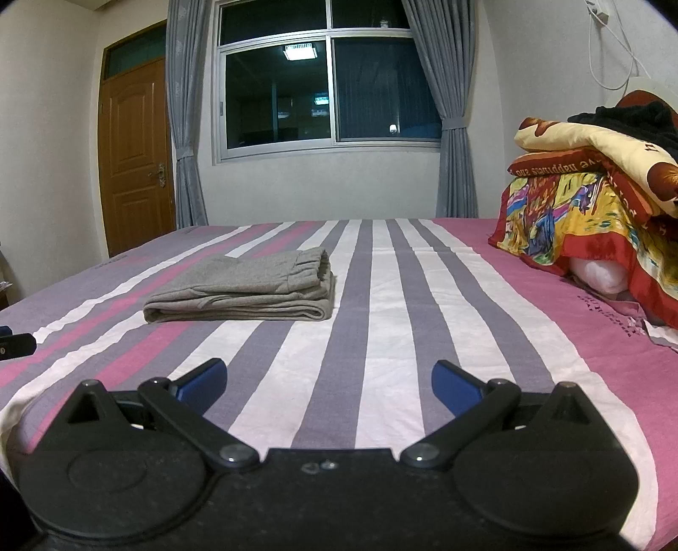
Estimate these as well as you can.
- At what distance from the camera does the surface at x=151, y=204 appear?
- 2.09 m
- At what distance from the camera does the surface at x=169, y=333 appear?
- 0.40 m
- At what distance from the camera does the folded pants at x=246, y=292 appear?
- 0.44 m
- At what distance from the camera does the surface at x=221, y=62 appear?
- 1.79 m
- At what distance from the camera does the surface at x=243, y=200 appear?
- 2.11 m
- At what distance from the camera does the surface at x=346, y=160 appear?
- 2.00 m
- camera to the surface at x=223, y=37 distance pls
- 1.73 m
